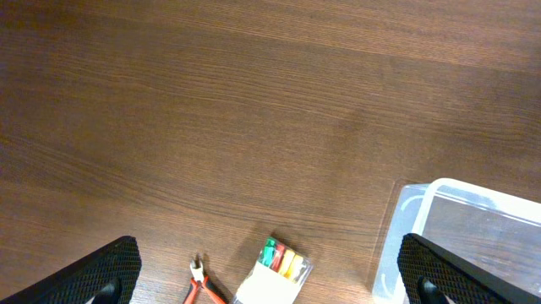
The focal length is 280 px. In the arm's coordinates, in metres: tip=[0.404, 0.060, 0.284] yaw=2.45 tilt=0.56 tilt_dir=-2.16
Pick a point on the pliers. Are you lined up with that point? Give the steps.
Pliers: pixel (199, 281)
Where the gripper would land: (283, 197)
Gap right in the picture ≈ -0.115 m
Gap up in the picture ≈ -0.117 m
Picture right, in the arm's axes = (cos(yaw), sin(yaw)) = (cos(2.45), sin(2.45)) = (-0.770, 0.638)
Picture up, in the arm's axes = (-sin(yaw), cos(yaw)) = (-0.638, -0.770)
Move = gap right × picture right + gap up × picture up = -0.115 × (-0.770, 0.638) + (-0.117) × (-0.638, -0.770) = (0.163, 0.017) m
Target = tip + move = (0.404, 0.060) + (0.163, 0.017) = (0.567, 0.077) m
Distance to move = √(0.163² + 0.017²) = 0.164 m
Lined up (within 0.02 m)? 0.164 ≥ 0.02, so no
